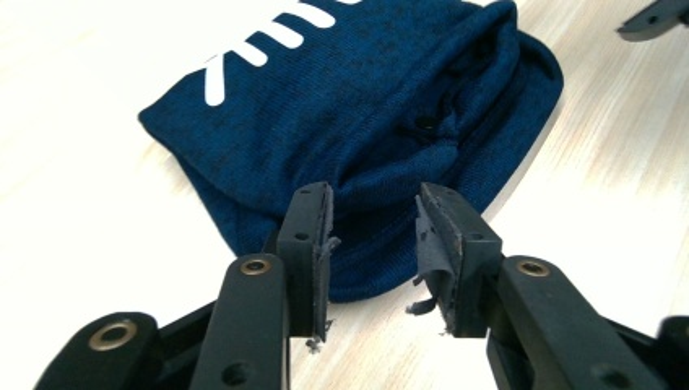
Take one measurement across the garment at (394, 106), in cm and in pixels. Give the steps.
Real size: about 20.0 cm
Endpoints: (221, 231), (516, 20)
Size in the image = sqrt((516 - 221)^2 + (231 - 20)^2) = 363 px
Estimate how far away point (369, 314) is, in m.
0.17
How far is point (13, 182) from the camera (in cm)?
21.4
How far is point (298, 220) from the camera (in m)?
0.09
